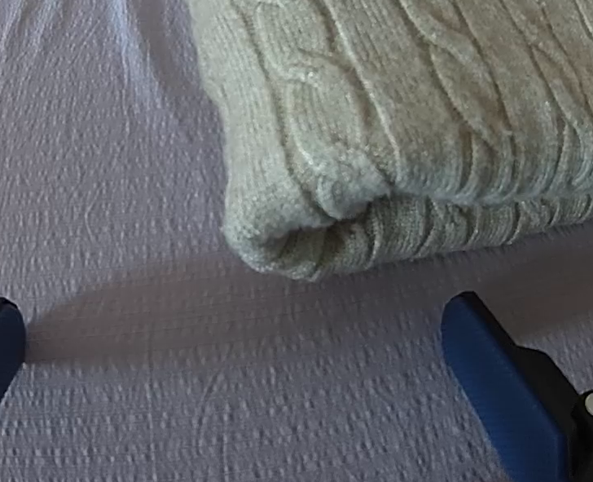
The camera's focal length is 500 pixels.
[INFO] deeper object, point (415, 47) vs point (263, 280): point (263, 280)
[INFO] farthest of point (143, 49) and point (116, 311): point (143, 49)
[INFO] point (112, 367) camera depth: 4.2 inches
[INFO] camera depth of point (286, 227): 3.6 inches
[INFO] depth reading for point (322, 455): 4.1 inches
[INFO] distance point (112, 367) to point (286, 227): 2.1 inches
